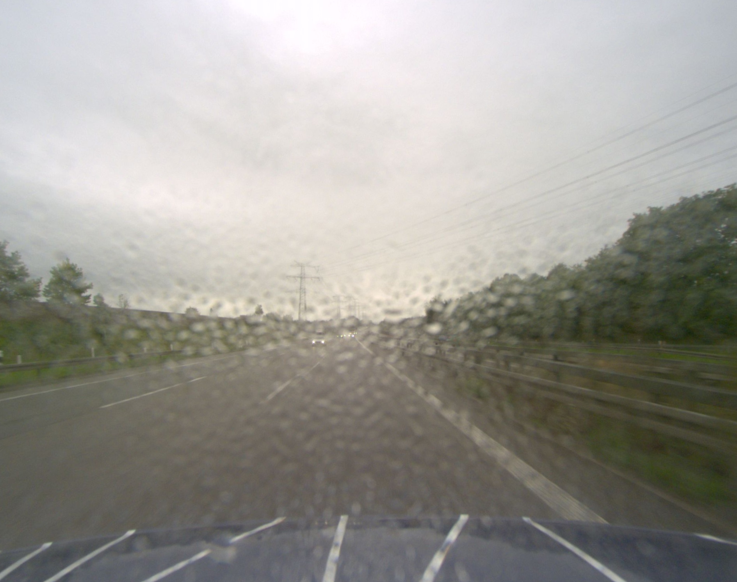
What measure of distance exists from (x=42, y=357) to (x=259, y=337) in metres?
47.1

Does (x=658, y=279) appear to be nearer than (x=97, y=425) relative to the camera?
No

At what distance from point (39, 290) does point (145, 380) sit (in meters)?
35.5

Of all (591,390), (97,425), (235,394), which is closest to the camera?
(591,390)

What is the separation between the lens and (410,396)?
9.12 metres

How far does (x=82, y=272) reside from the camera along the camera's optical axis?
1831 inches

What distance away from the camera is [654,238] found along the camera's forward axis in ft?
166

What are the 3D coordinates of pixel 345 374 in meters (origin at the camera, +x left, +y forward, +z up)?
(1.02, 14.40, -3.53)

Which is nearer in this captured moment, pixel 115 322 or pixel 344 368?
pixel 344 368

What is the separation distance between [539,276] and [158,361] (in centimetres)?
7217

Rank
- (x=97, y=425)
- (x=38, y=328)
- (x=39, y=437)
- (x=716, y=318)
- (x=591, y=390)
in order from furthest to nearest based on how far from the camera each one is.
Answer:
(x=716, y=318) → (x=38, y=328) → (x=97, y=425) → (x=39, y=437) → (x=591, y=390)

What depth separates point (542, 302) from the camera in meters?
64.7

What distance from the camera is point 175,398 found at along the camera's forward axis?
933 centimetres

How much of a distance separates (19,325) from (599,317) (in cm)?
6750

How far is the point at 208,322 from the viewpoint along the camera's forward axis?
208 feet

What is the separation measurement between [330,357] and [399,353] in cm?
516

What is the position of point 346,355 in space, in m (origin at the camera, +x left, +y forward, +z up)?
(1.76, 25.62, -4.86)

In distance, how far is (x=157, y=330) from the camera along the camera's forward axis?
152 ft

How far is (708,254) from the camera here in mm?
43195

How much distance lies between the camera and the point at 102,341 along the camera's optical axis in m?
35.3

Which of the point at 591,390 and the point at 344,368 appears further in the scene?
the point at 344,368

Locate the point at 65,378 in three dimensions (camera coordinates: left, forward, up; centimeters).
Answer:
(1353, 1449, -390)

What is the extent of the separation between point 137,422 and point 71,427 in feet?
3.81
